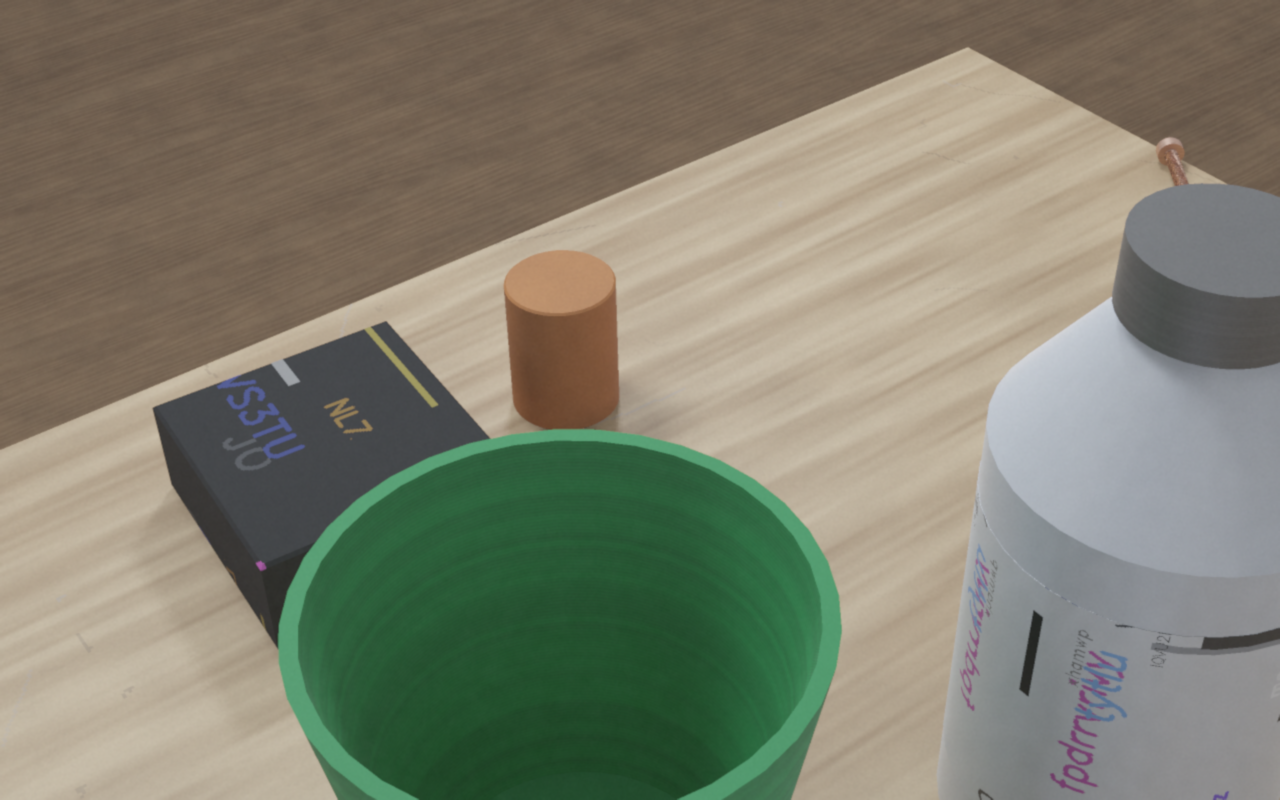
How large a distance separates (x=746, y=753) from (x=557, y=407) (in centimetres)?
13.3

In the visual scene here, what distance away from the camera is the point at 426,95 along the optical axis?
94.70 inches

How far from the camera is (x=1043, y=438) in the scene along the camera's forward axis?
27.5cm

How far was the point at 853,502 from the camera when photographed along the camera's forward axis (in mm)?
408

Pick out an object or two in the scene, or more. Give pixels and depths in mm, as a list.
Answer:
- bolt [1172, 159]: 510 mm
- cylinder [562, 339]: 411 mm

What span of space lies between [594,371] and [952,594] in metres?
0.100

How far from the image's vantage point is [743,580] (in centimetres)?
30.3

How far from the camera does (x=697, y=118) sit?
234.6cm

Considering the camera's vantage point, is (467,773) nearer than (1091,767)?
No

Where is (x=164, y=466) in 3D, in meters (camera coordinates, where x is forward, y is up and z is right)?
(0.421, -0.016, -0.114)

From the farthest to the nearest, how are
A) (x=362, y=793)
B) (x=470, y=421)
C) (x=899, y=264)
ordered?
(x=899, y=264)
(x=470, y=421)
(x=362, y=793)

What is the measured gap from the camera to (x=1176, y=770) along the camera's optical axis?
29.0 cm

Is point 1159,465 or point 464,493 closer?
point 1159,465

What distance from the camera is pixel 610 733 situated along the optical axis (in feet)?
1.108

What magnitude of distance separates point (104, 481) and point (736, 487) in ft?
0.615

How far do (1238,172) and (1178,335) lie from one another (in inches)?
82.56

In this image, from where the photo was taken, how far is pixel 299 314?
6.628 ft

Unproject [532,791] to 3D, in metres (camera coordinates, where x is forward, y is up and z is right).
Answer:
(0.340, -0.076, -0.021)
